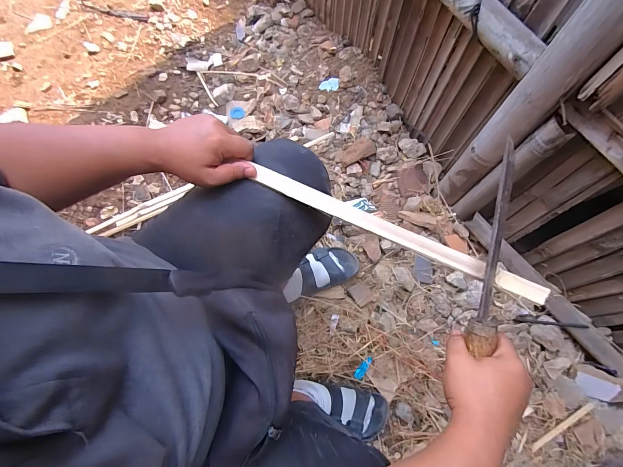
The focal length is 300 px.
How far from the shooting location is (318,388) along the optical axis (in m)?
0.668

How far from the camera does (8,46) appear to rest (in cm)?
104.2

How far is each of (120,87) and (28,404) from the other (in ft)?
3.679

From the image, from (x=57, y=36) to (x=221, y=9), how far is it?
584 millimetres

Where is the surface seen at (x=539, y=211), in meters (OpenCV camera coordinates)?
(0.495, -0.047, 0.657)

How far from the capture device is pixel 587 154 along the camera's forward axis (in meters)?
0.538

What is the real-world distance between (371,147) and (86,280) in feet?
2.478

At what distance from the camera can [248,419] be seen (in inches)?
13.07

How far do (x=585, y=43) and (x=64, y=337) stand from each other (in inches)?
26.88

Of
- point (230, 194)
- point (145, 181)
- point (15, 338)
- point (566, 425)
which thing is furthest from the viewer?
point (145, 181)

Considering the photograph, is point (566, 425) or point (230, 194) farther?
point (566, 425)

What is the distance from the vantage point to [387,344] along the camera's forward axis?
693 mm

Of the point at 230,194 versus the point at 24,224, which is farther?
the point at 230,194

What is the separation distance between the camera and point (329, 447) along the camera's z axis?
0.371m

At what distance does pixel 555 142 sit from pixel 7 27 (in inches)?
66.83

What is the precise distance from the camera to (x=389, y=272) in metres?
0.772

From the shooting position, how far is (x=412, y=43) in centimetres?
76.8

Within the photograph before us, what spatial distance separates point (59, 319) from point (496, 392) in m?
0.389

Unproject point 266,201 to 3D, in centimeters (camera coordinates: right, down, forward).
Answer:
(-6.1, -4.3, 41.3)

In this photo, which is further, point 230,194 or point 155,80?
point 155,80

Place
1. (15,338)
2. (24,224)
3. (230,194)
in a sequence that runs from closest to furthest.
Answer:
1. (15,338)
2. (24,224)
3. (230,194)

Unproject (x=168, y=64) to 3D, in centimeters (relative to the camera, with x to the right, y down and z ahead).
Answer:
(-49.3, -58.2, 103.6)

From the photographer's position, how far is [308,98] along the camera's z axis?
92.6 centimetres
